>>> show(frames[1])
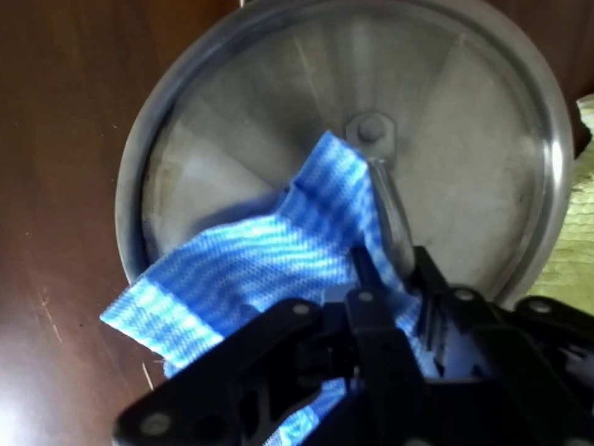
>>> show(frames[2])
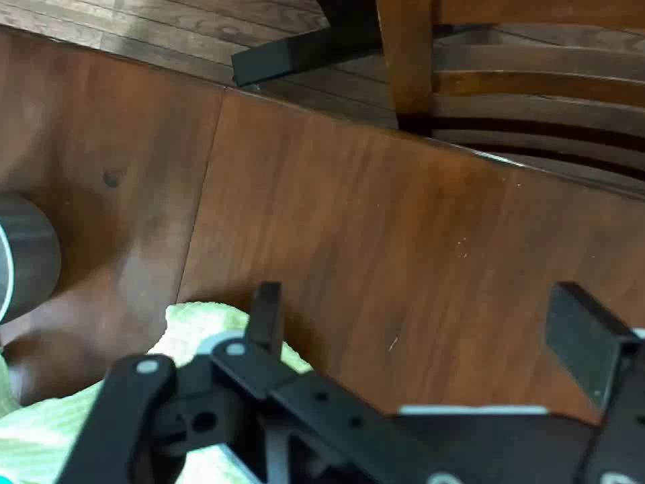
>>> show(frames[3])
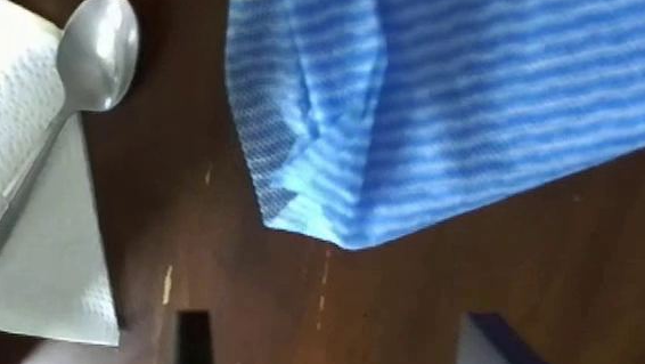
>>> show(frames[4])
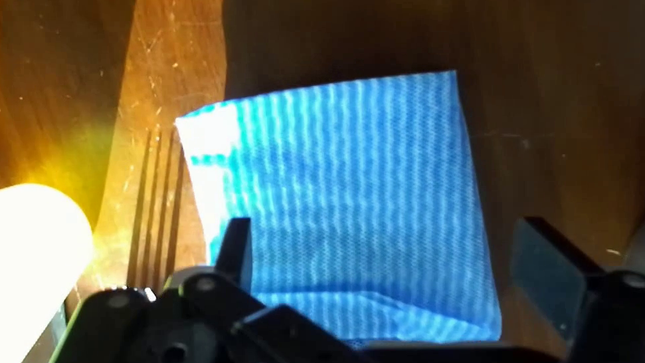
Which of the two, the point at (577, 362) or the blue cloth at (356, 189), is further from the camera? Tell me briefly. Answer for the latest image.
My answer is the blue cloth at (356, 189).

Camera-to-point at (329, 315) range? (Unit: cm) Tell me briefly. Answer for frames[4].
Close to 24.6 cm.

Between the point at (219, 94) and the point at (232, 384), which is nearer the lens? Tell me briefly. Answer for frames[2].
The point at (232, 384) is closest.

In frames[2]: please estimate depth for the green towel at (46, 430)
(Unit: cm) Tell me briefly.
49.1 cm from the camera.

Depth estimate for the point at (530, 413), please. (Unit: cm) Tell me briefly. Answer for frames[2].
It's about 9.8 cm away.

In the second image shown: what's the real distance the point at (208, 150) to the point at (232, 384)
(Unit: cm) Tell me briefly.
Approximately 39.7 cm.

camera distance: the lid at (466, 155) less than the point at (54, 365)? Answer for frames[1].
Yes.

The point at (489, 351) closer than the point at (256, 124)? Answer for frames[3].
Yes.

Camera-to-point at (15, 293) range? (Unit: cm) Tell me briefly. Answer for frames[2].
Maybe 44.5 cm.

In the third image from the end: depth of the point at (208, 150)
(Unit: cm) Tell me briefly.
Approximately 47.5 cm.

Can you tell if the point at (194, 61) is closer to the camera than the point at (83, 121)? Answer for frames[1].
Yes.

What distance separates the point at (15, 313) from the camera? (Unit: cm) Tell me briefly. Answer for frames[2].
The camera is 46.6 cm from the point at (15, 313).

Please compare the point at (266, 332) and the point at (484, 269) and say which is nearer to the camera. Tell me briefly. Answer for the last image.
Pretty sure it's the point at (266, 332).

